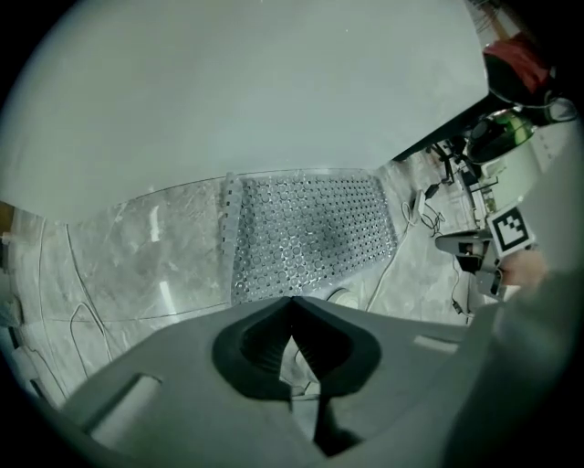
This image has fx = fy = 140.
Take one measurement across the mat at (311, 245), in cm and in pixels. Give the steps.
Actual size ~ 37.7 cm
Edge pixels: (306, 171), (315, 290)
Apparent size = sqrt((315 - 306)**2 + (290 - 171)**2) = 119 px
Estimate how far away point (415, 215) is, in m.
0.628
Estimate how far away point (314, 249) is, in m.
0.397
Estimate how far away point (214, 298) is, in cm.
30.2
